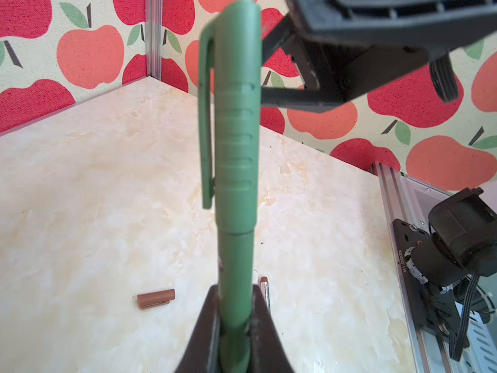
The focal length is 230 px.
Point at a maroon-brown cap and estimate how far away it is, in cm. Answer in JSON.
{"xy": [155, 299], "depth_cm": 26.4}
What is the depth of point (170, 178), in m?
0.420
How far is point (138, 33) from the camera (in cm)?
66.3
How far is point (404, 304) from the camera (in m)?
0.343
